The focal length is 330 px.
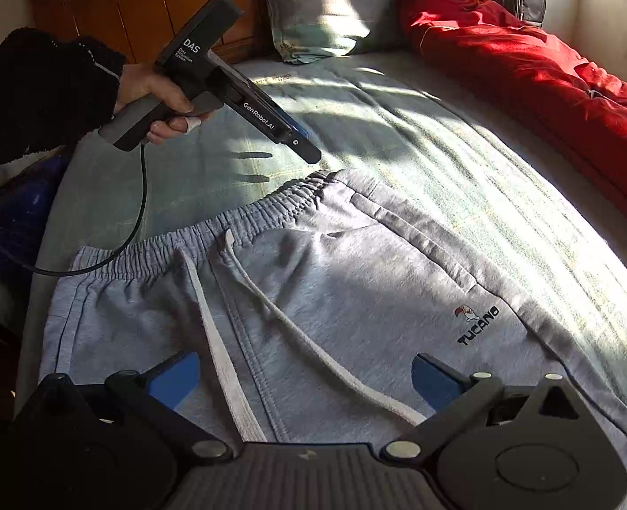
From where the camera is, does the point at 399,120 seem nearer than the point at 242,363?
No

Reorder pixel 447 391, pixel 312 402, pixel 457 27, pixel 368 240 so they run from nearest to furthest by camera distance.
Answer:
pixel 447 391 < pixel 312 402 < pixel 368 240 < pixel 457 27

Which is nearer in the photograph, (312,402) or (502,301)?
(312,402)

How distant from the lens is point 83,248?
0.999 ft

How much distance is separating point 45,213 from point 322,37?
2.649ft

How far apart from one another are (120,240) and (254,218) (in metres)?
0.178

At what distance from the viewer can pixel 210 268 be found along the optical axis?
287 millimetres

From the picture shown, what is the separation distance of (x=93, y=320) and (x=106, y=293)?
0.031 meters

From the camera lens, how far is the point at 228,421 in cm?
20.6

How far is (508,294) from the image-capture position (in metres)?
0.257

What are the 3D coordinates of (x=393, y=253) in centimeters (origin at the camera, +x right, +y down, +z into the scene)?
(7.5, -0.2, 30.3)

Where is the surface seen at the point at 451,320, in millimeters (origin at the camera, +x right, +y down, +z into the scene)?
(114, 53, 252)

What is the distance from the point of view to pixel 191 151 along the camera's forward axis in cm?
46.2

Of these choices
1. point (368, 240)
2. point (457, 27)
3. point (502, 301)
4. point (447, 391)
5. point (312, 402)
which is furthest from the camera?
point (457, 27)

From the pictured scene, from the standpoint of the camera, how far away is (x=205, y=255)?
0.956 ft

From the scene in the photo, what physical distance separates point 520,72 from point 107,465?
0.694 meters

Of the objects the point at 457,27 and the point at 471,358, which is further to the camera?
the point at 457,27

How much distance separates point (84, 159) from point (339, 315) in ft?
1.989

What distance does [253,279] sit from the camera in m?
0.288

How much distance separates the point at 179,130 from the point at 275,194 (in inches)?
5.07

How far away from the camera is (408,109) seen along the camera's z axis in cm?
51.0

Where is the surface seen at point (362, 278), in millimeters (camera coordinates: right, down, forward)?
(43, 21, 288)

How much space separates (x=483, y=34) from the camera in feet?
1.831
